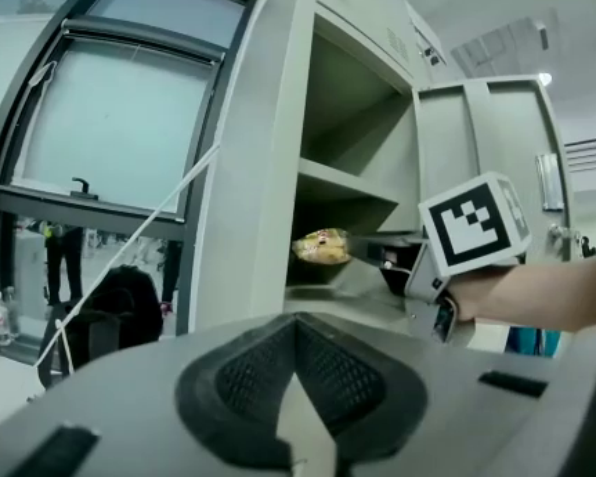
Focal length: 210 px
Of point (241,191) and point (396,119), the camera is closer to point (241,191).
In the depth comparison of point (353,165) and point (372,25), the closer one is point (372,25).
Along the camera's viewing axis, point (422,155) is 319 millimeters out.
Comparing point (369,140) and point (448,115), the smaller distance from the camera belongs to point (448,115).
